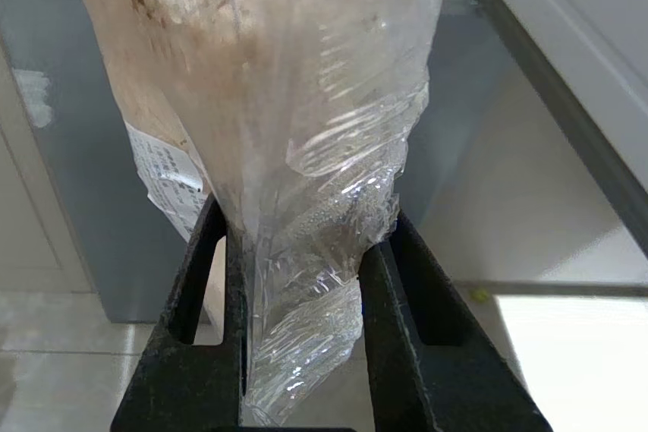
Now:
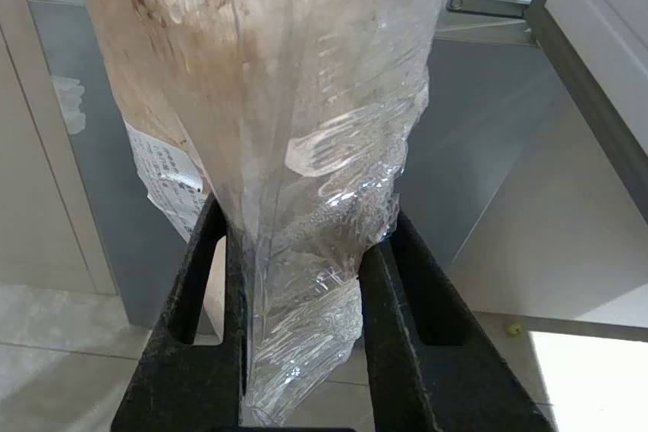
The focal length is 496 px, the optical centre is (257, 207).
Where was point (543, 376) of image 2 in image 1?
[510, 337]
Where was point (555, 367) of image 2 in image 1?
[521, 332]
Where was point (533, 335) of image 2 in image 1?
[498, 298]
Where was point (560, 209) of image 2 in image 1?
[515, 175]
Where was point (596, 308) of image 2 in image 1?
[553, 267]
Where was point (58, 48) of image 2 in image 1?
[18, 41]
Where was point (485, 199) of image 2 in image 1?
[444, 169]
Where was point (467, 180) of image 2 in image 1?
[426, 151]
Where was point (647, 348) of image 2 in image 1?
[603, 304]
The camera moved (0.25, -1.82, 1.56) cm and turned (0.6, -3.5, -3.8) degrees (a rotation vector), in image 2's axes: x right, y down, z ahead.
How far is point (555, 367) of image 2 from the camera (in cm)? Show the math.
Same point in image 1: (521, 332)
Lens distortion: small
Corrected for the turn = (521, 332) rotated by (-0.6, 3.5, 3.8) degrees = (553, 361)
Parallax in y = 361 - 367 = -6 px, too small to triangulate
Depth: about 107.9 cm
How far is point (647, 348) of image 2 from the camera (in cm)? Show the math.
Same point in image 1: (603, 304)
Lens distortion: small
Corrected for the turn = (603, 304) rotated by (-0.6, 3.5, 3.8) degrees = (643, 339)
Parallax in y = 339 - 348 = -9 px, too small to triangulate
Depth: about 112.0 cm
